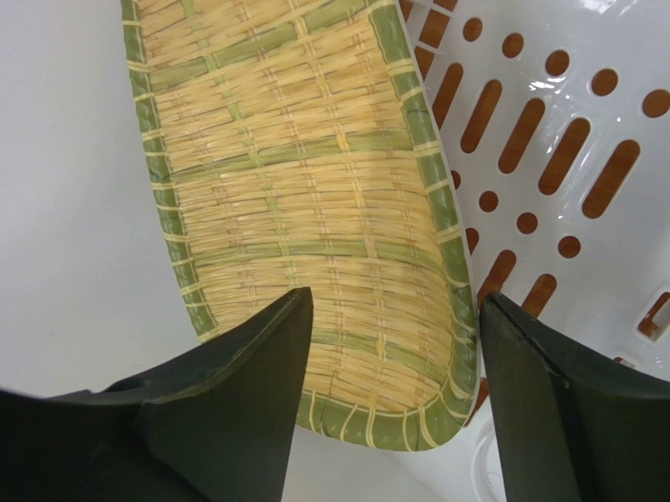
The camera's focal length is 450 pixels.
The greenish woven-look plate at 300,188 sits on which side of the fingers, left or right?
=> Left
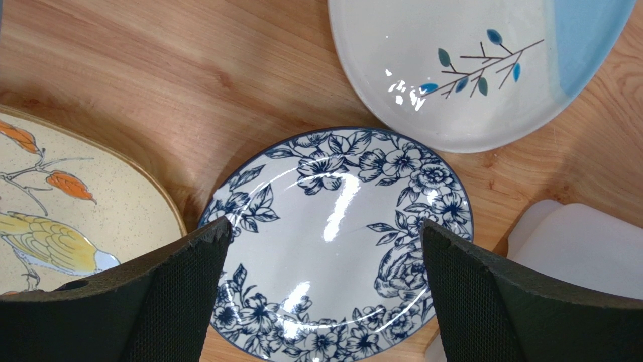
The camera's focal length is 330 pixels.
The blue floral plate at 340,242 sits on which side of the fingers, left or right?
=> Right
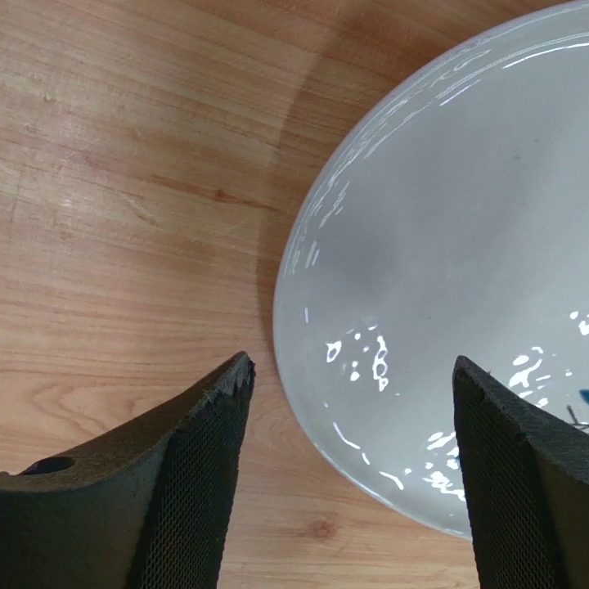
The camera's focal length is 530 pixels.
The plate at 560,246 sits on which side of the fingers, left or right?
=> Right
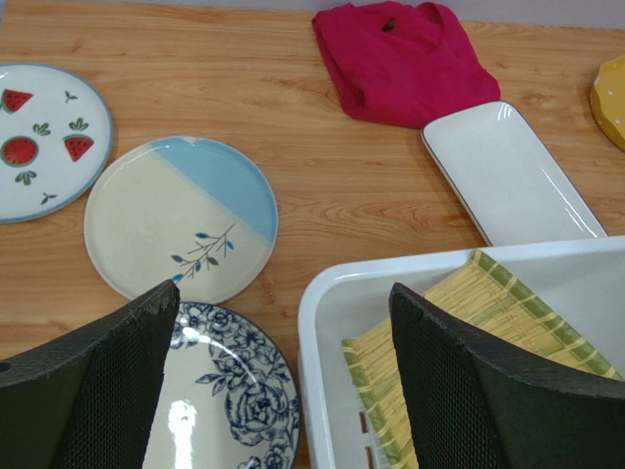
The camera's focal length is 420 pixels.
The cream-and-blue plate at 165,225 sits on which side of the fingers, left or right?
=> Left
